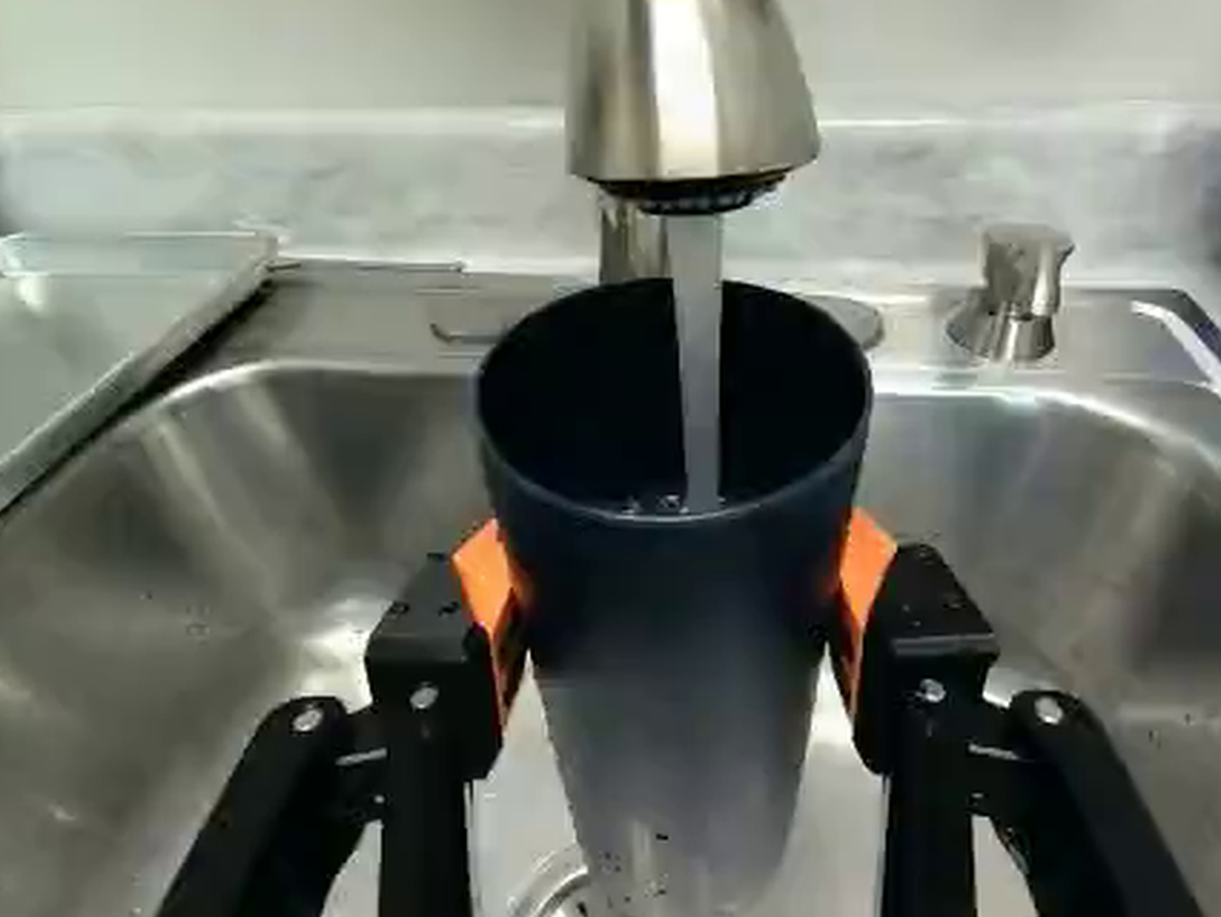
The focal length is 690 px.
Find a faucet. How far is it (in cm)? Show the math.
Pixel: (1004, 319)
Endpoints: (996, 358), (1023, 223)
Span in pixels = sqrt((1023 - 996)^2 + (358 - 223)^2) = 138 px
Physical span: about 7.1 cm
Depth = focal length * physical span / span in pixels = 690 * 7.1 / 138 = 35.5 cm
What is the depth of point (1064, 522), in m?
0.364
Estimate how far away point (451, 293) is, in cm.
44.4
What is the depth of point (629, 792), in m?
0.152
